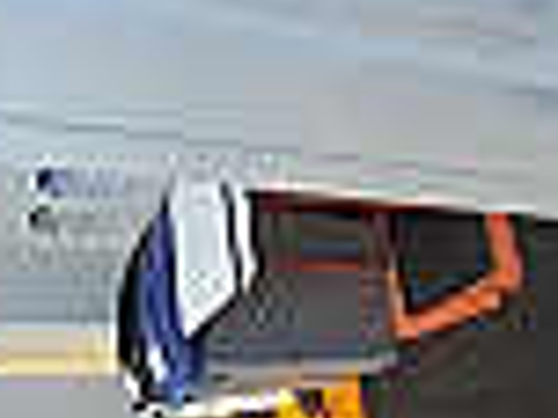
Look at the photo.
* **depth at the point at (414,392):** 71.0 inches.
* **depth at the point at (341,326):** 71.6 inches.
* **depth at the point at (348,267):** 74.0 inches.
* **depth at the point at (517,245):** 58.8 inches.
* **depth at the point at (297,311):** 70.3 inches.
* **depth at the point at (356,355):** 71.0 inches.
